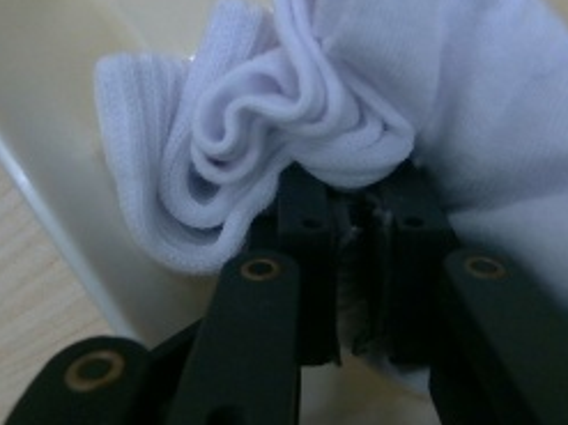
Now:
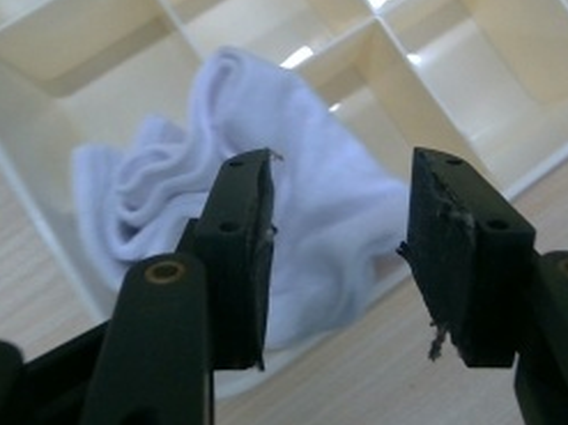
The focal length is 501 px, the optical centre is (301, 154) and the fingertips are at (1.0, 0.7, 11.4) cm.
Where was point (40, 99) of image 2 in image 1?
out of view
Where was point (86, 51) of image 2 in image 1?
out of view
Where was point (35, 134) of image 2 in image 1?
[52, 35]
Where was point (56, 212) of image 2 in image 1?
[76, 162]
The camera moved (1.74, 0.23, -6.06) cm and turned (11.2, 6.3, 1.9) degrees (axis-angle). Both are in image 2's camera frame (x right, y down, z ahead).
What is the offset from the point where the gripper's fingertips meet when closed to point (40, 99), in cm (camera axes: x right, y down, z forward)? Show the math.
Match in image 1: out of view, so can't triangulate
Depth by eye ~ 18.7 cm
Right of the camera = (x - centre x) * depth / focal length = (40 - 301) * 18.7 / 501 = -9.7 cm
Down from the camera = (y - centre y) * depth / focal length = (99 - 154) * 18.7 / 501 = -2.1 cm
Offset = (right, down, depth) - fingertips = (-9.7, -2.1, 18.7) - (1.0, 0.7, 11.4) = (-10.7, -2.8, 7.3) cm
Between the fingers? no
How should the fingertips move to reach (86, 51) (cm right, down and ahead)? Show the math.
Match in image 1: out of view, so can't triangulate
Depth by eye ~ 20.0 cm
Right of the camera = (x - centre x) * depth / focal length = (86 - 301) * 20.0 / 501 = -8.6 cm
Down from the camera = (y - centre y) * depth / focal length = (51 - 154) * 20.0 / 501 = -4.1 cm
Offset = (right, down, depth) - fingertips = (-8.6, -4.1, 20.0) - (1.0, 0.7, 11.4) = (-9.6, -4.8, 8.6) cm
Between the fingers? no
